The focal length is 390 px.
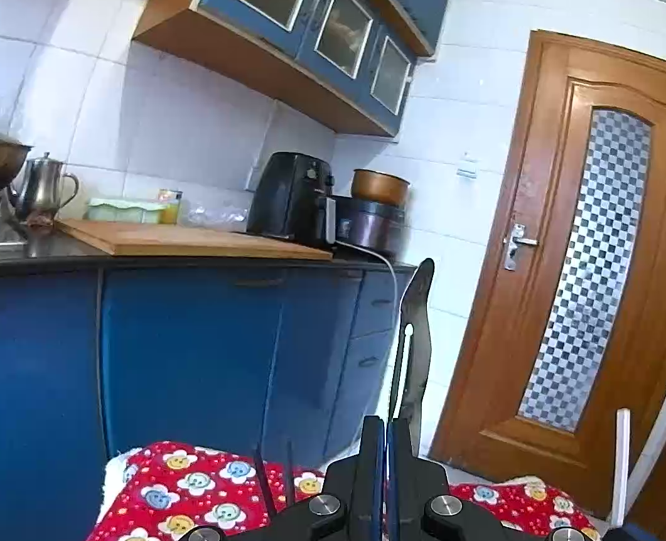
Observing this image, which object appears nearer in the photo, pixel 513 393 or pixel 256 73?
pixel 256 73

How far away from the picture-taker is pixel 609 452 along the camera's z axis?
1.108 metres

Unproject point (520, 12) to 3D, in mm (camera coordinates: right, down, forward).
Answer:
(780, -1232, 1345)

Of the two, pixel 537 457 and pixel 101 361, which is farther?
pixel 537 457

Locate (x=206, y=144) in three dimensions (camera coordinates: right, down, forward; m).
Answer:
(-0.429, -0.428, 1.213)

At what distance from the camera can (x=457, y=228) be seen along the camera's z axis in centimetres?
149.9

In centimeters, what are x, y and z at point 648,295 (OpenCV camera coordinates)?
(114.5, 4.8, 108.0)

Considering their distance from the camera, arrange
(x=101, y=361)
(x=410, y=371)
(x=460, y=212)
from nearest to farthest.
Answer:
(x=410, y=371)
(x=101, y=361)
(x=460, y=212)

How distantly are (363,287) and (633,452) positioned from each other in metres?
1.252

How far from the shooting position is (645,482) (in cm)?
92.4

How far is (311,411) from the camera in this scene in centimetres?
118.4

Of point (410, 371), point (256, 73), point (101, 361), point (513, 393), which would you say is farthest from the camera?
point (513, 393)

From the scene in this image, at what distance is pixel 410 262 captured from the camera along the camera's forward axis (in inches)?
63.21

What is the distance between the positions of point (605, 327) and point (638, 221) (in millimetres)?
432

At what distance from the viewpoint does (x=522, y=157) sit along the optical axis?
4.408ft

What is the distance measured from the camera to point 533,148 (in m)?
1.320

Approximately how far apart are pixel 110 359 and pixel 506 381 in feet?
4.405

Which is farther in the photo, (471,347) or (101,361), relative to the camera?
(471,347)

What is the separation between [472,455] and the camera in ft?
4.589

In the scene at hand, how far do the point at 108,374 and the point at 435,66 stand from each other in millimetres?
1689

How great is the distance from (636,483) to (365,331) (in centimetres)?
126.7

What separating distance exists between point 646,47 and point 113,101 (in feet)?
6.453

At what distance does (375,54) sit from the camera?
1.309 meters
